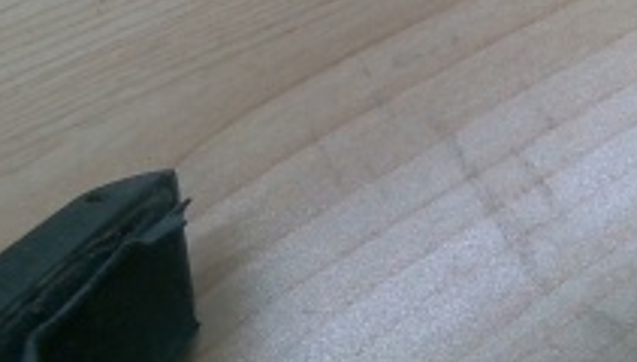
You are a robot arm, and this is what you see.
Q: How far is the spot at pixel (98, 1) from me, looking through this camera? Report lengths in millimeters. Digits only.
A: 131
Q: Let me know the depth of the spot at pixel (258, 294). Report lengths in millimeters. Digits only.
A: 103
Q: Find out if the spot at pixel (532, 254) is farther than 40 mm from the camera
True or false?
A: true
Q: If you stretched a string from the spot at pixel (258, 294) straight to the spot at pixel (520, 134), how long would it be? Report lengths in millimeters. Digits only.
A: 49
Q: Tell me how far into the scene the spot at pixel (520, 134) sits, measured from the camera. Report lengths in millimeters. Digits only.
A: 105
